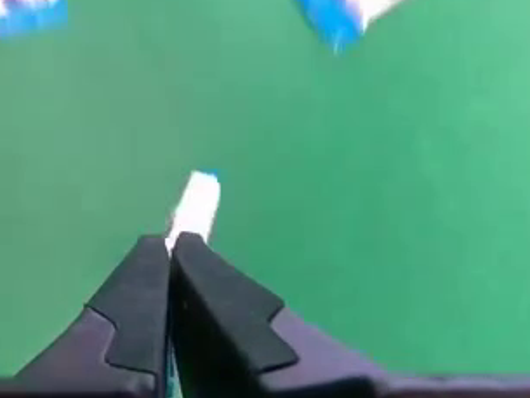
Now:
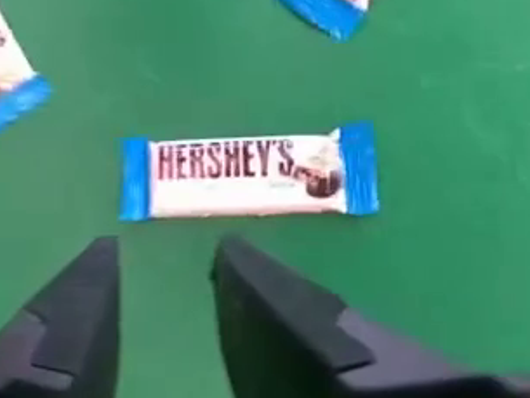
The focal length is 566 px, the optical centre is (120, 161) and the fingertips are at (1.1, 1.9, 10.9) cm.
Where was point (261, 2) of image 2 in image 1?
out of view
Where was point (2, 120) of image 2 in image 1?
[14, 28]
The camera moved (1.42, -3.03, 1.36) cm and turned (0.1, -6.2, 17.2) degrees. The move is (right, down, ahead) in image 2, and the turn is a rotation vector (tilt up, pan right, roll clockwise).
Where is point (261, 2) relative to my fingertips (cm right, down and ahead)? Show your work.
Match in image 1: out of view, so can't triangulate
Depth by eye: about 22.7 cm
Right of the camera = (x - centre x) * depth / focal length = (261 - 120) * 22.7 / 566 = 5.7 cm
Down from the camera = (y - centre y) * depth / focal length = (2 - 161) * 22.7 / 566 = -6.4 cm
From the fingertips = (right, down, depth) - fingertips = (5.7, -6.4, 22.7) - (1.1, 1.9, 10.9) = (4.6, -8.3, 11.8) cm
Between the fingers? no
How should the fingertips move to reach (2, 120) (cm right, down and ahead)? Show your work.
Match in image 1: (14, 28)
Lens distortion: small
Without the rotation = (14, 28) rotated by (-0.1, 6.2, -17.2) degrees = (42, 59)
Disparity in y = 59 - 120 = -61 px
Pixels from centre = 59 - 161 = -102 px
Depth = (focal length * move down - pixels from centre * move ahead) / disparity = (566 * (-3.03) - (-102) * 1.36) / (-61) = (-1714.98 - (-138.72)) / (-61) = -1576.26 / (-61) = 25.8 cm
Right of the camera = (x - centre x) * depth / focal length = (2 - 120) * 25.8 / 566 = -5.4 cm
Down from the camera = (y - centre y) * depth / focal length = (120 - 161) * 25.8 / 566 = -1.9 cm
From the fingertips = (right, down, depth) - fingertips = (-5.4, -1.9, 25.8) - (1.1, 1.9, 10.9) = (-6.5, -3.8, 14.9) cm
Between the fingers? no
